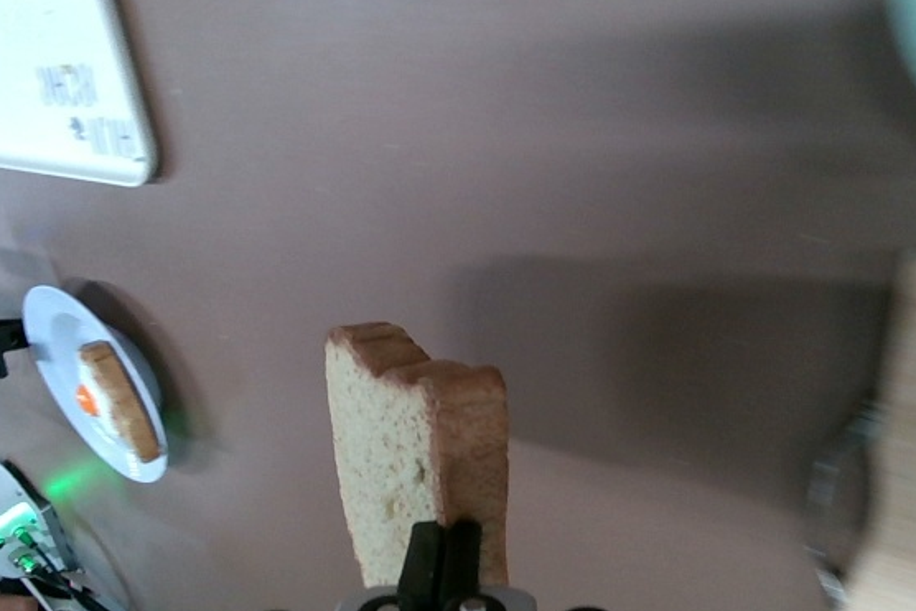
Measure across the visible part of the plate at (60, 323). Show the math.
Physical size ≈ 20.8 cm
Edge pixels: (38, 286), (162, 473)
Size in pixels = √((162 - 38)² + (473 - 286)²) = 224 px
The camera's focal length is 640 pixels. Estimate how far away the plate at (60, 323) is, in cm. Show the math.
Distance from the camera = focal length × physical size / size in pixels = 640 × 20.8 / 224 = 59.4 cm
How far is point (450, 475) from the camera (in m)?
0.155
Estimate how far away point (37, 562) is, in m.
1.023
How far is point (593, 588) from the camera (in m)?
0.392
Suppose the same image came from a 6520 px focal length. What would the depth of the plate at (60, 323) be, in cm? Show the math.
Distance from the camera = focal length × physical size / size in pixels = 6520 × 20.8 / 224 = 605.4 cm
